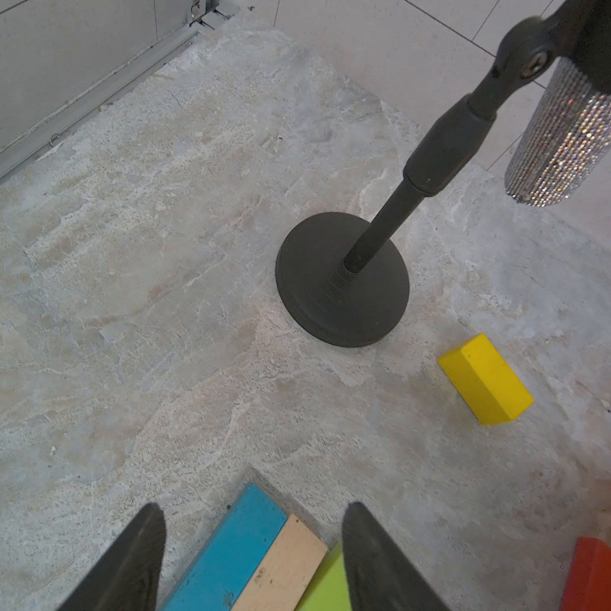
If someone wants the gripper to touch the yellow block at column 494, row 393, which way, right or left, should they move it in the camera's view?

right

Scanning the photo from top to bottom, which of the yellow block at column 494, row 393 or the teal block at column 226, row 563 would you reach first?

the yellow block

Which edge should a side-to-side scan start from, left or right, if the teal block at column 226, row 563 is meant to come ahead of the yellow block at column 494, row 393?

left

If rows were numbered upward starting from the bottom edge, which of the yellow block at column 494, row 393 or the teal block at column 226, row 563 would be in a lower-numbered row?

the teal block

